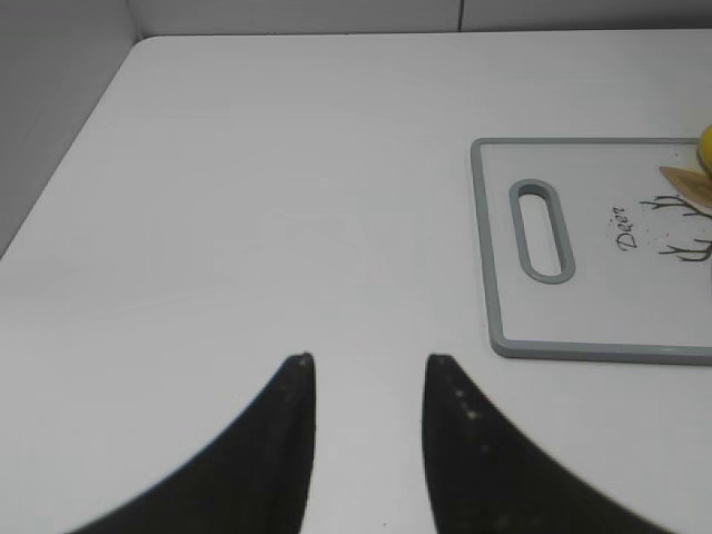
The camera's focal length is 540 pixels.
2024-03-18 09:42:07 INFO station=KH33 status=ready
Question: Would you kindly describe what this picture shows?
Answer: Two dark gripper fingers point over a white tabletop, with a grey-rimmed white board on the right that has a printed design and is partly covered by something yellow and tan at the photo's edge.

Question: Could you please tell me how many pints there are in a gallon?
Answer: There are eight pints in a gallon.

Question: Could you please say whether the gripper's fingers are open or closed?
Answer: The gripper's fingers are open, with a gap between them.

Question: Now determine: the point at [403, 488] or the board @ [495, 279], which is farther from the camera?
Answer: the board @ [495, 279]

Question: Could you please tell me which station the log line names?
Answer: KH33

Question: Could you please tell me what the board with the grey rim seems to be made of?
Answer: It looks like plastic.

